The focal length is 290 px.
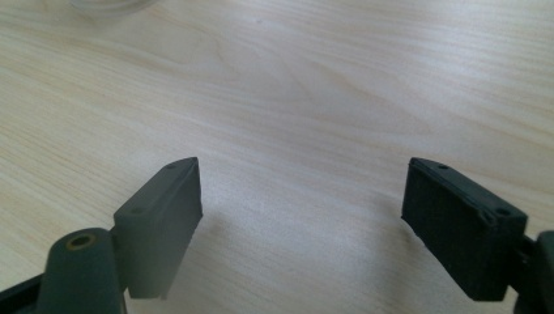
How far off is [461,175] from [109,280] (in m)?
0.08

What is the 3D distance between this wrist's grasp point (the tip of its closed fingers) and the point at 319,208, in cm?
1.6

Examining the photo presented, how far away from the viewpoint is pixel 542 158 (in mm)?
118

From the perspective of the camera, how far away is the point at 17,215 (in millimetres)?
113

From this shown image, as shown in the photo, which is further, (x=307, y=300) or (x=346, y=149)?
(x=346, y=149)

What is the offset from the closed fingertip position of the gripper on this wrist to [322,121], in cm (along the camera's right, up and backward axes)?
(1.2, 2.3, -1.9)

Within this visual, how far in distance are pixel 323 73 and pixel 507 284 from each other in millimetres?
113

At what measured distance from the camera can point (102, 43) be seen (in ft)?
0.54

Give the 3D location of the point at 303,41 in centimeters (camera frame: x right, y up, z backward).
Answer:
(1.5, 6.5, -15.9)

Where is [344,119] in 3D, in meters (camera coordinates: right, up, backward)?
(0.031, 0.017, -0.131)

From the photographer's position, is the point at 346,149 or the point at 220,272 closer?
the point at 220,272

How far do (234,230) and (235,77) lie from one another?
0.260ft

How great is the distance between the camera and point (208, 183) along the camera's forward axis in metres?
0.12

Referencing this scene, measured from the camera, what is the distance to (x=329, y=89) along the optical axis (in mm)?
141

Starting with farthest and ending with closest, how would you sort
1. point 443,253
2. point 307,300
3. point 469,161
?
point 469,161 → point 307,300 → point 443,253

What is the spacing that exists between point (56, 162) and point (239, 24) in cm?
11.9

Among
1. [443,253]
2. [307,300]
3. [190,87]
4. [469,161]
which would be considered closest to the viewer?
[443,253]

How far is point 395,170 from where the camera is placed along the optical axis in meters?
0.12

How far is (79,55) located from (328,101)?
142 mm

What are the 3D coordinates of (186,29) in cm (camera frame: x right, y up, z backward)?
(-5.4, 7.5, -16.8)

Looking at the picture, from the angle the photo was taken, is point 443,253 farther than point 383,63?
No

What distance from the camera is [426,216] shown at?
78 millimetres

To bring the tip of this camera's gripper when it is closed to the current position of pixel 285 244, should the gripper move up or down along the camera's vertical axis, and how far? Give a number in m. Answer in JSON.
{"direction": "down", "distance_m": 0.025}

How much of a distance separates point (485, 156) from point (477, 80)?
1.78 inches

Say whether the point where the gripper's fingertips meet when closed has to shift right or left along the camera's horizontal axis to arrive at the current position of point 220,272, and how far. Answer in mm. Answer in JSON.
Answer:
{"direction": "left", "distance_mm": 29}

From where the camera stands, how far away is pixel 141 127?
5.22 inches

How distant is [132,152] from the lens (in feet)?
0.41
